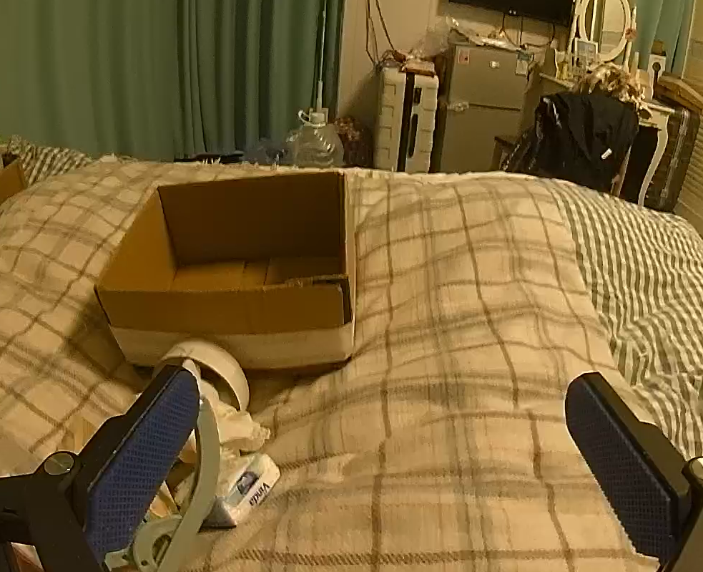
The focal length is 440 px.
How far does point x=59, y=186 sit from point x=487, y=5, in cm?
228.6 cm

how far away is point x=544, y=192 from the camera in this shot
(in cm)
53.1 cm

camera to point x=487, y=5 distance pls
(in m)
1.953 m

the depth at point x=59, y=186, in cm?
54.1 cm

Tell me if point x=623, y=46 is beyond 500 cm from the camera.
no

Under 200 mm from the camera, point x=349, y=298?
no

